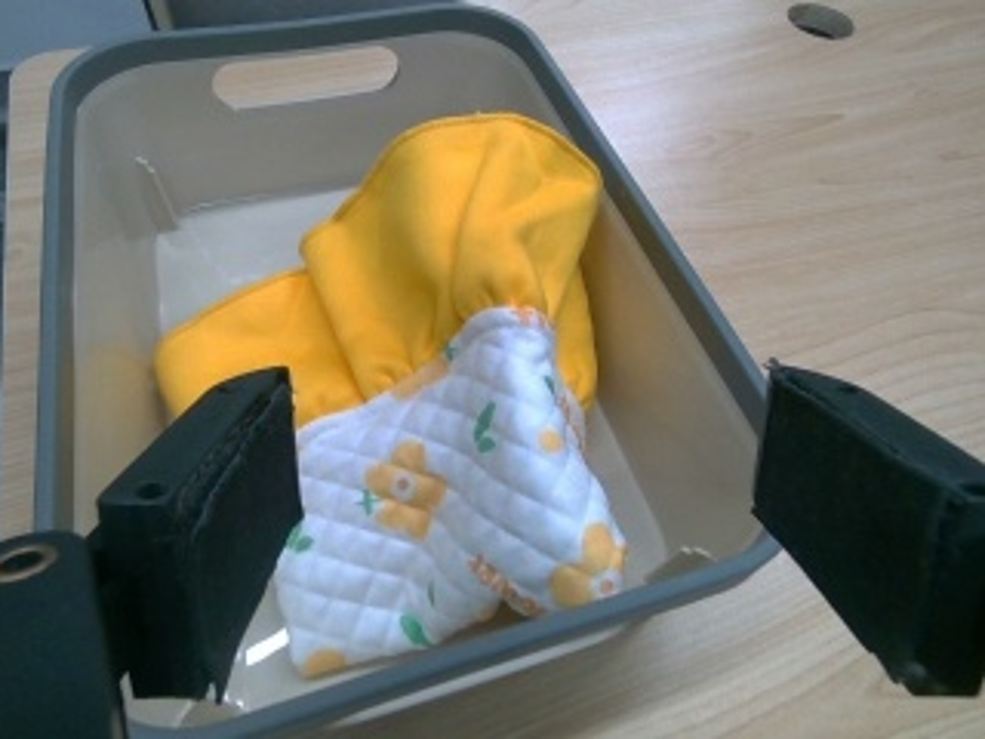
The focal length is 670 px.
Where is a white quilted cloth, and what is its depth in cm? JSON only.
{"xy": [457, 524], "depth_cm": 19.9}
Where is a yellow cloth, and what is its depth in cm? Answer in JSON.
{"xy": [457, 235], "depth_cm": 21.4}
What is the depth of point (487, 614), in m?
0.196
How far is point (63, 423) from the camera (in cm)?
17.5
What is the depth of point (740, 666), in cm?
23.3
